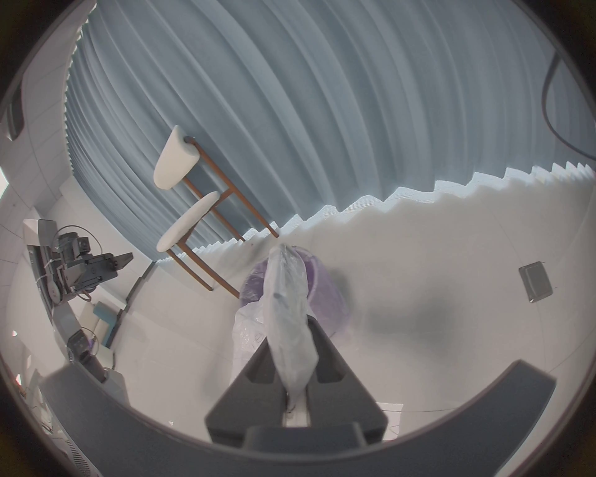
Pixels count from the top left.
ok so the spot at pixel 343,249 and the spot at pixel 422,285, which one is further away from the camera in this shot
the spot at pixel 343,249
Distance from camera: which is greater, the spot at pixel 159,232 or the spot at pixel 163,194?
the spot at pixel 159,232
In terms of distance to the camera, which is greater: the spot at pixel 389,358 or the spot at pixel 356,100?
the spot at pixel 356,100
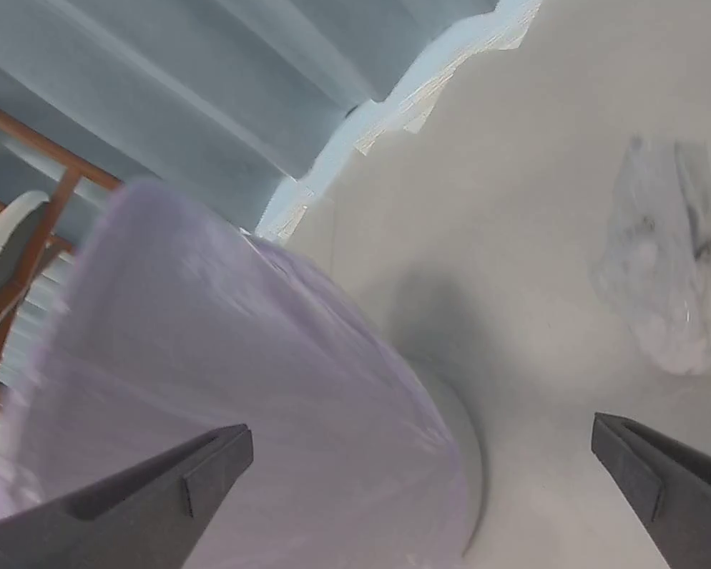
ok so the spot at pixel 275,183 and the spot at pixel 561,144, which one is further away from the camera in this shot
the spot at pixel 275,183
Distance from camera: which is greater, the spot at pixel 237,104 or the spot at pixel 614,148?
the spot at pixel 237,104
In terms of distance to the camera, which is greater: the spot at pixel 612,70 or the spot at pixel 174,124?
the spot at pixel 174,124
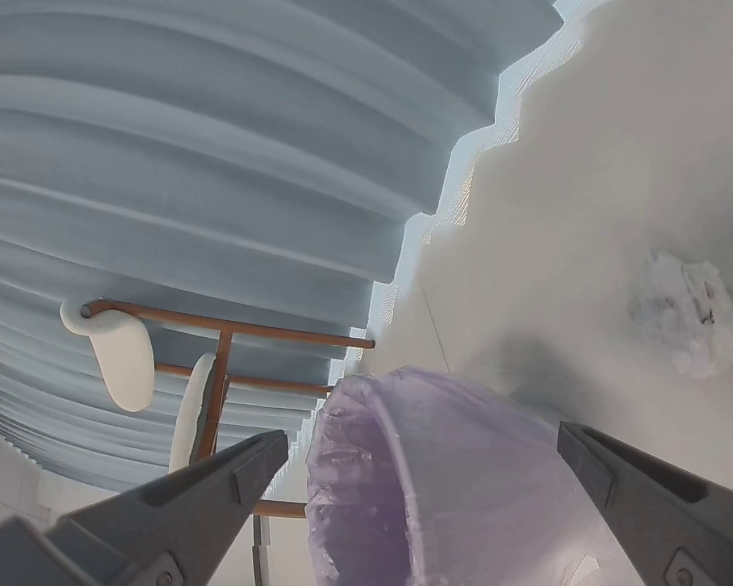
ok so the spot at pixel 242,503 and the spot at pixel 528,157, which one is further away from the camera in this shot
the spot at pixel 528,157
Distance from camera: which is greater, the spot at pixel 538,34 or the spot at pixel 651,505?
the spot at pixel 538,34
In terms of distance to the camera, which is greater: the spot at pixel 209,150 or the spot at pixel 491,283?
the spot at pixel 209,150
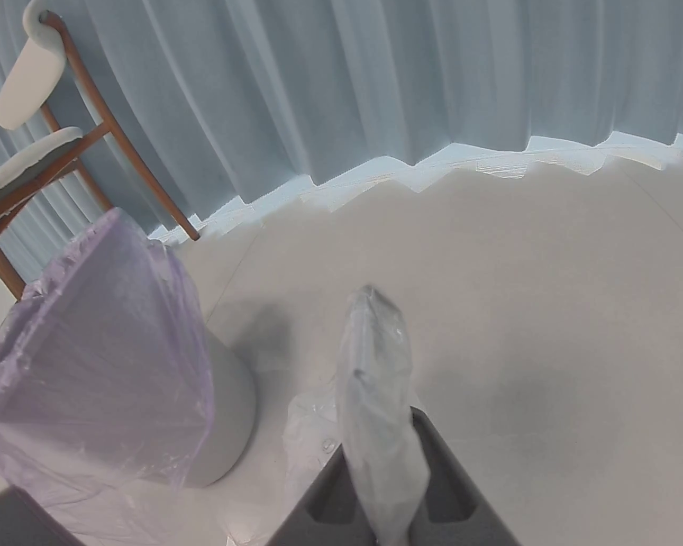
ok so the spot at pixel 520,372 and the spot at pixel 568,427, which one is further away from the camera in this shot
the spot at pixel 520,372
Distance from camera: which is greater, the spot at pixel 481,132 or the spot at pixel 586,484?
the spot at pixel 481,132
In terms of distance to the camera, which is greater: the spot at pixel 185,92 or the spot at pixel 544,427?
the spot at pixel 185,92
